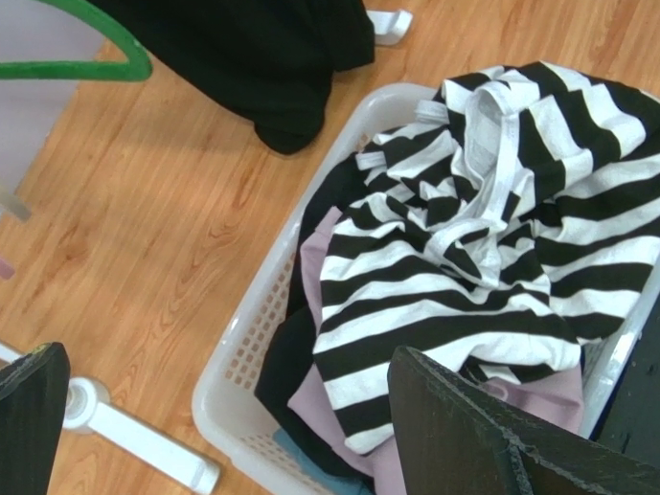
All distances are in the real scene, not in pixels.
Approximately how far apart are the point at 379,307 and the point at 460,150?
0.153 m

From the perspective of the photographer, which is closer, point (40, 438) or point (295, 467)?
point (40, 438)

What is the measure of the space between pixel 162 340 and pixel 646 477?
614 millimetres

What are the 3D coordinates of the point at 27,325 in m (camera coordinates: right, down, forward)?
(-0.370, 0.094, 0.710)

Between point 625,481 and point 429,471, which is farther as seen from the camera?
point 429,471

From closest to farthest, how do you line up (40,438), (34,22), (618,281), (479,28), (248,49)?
(40,438)
(618,281)
(248,49)
(479,28)
(34,22)

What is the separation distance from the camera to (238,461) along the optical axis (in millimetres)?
465

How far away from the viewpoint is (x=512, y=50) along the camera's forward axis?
2.210 ft

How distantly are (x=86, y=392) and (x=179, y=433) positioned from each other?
11.1cm

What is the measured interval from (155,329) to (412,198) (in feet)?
1.046

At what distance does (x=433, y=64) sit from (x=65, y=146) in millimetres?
485

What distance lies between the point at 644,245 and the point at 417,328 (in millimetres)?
163

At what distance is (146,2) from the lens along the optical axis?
1.910 ft

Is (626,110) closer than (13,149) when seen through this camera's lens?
Yes

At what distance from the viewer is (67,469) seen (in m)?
0.617

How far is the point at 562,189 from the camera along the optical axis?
1.520ft

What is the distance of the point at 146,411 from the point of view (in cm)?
62.1

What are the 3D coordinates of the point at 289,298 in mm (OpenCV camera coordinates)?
(-36, 43, 529)

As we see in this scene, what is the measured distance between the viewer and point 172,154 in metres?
0.752

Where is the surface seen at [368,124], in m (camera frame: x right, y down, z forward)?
(0.031, -0.108, 0.569)

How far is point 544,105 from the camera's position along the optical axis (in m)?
0.467

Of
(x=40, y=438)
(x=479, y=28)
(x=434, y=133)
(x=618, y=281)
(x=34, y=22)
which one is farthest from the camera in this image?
(x=34, y=22)

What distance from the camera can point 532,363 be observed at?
1.271ft
